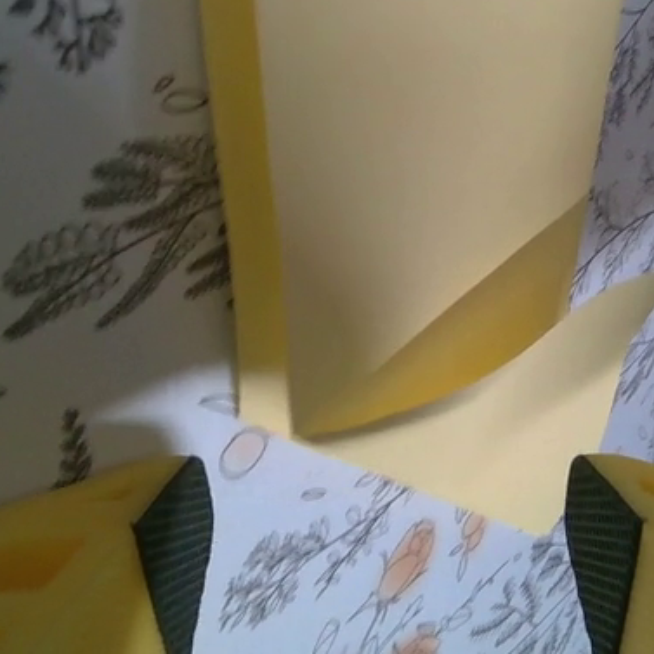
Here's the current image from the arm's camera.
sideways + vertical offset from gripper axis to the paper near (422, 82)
right 0.5 cm, then up 4.8 cm
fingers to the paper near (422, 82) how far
6.0 cm
